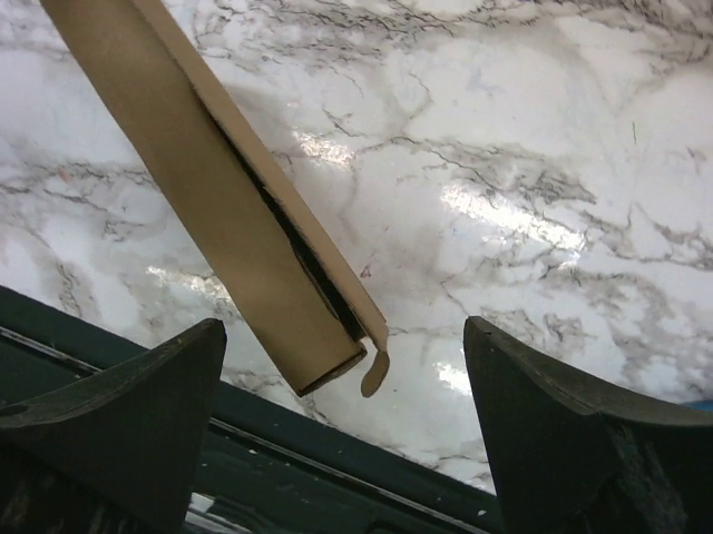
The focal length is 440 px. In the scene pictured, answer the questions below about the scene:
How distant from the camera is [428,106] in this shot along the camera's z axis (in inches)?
11.01

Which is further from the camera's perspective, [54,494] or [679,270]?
[679,270]

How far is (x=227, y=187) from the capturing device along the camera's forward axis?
0.16 meters

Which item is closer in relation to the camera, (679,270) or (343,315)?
(343,315)

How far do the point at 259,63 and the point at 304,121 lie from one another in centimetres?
4.8

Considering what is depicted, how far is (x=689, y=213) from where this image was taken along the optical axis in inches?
10.79

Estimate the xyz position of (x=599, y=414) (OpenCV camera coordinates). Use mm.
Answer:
(37, 22, 66)

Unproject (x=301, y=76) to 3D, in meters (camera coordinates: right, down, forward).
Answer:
(-0.038, -0.126, 0.283)

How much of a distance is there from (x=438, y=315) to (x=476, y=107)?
13.6 cm

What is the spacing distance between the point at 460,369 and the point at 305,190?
0.516 ft

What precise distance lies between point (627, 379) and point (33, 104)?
442 millimetres

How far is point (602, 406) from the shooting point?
0.07 metres

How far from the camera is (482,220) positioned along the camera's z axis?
0.28 metres

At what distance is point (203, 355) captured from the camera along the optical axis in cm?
12.9

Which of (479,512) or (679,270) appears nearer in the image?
(679,270)

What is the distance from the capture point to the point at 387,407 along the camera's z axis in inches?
11.70

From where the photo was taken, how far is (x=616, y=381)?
285 mm
